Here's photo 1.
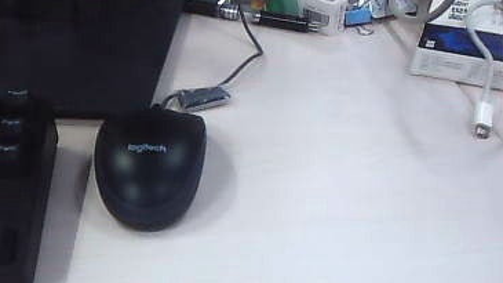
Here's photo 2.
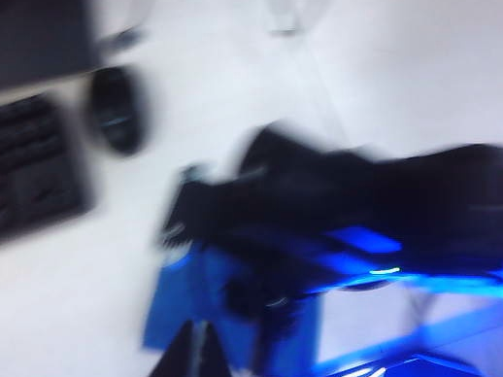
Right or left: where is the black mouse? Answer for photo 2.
left
